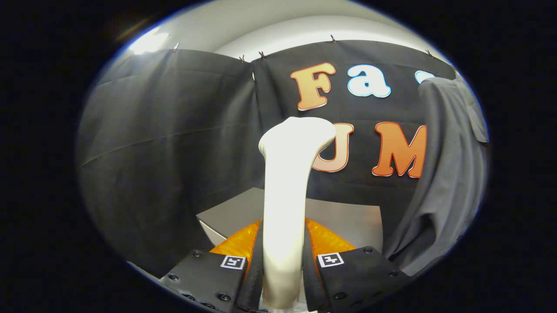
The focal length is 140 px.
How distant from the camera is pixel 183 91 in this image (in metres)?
0.518

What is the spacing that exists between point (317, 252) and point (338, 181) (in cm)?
81.8

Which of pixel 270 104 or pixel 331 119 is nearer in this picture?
pixel 331 119

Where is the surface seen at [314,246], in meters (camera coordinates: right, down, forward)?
(0.023, 0.069, 0.082)

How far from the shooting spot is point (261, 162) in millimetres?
966

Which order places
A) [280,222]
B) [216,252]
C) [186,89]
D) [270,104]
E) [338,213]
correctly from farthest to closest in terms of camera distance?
[270,104] > [186,89] > [338,213] > [280,222] > [216,252]

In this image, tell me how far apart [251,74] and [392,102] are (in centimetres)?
95.9

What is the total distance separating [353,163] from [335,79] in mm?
578

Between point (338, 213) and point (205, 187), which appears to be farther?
point (205, 187)

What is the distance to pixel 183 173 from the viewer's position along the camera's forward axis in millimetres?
579

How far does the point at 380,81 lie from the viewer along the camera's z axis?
0.513 metres

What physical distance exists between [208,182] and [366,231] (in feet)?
2.433

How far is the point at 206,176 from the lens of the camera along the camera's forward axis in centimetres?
68.0

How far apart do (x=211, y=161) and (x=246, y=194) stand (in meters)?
0.312

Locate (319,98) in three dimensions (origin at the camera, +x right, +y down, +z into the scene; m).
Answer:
(0.220, -0.433, 0.739)

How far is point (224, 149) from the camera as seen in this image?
0.758m

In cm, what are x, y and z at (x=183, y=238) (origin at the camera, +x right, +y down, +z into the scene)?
(-55.4, 49.1, 53.7)

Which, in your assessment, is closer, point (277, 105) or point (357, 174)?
point (357, 174)

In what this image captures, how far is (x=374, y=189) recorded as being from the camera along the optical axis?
27.24 inches

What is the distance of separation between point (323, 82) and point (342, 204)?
75.2 centimetres

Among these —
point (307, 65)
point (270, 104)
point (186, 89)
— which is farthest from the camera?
point (270, 104)

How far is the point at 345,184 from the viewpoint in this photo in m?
0.801

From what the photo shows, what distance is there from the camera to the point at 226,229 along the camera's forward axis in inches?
13.38
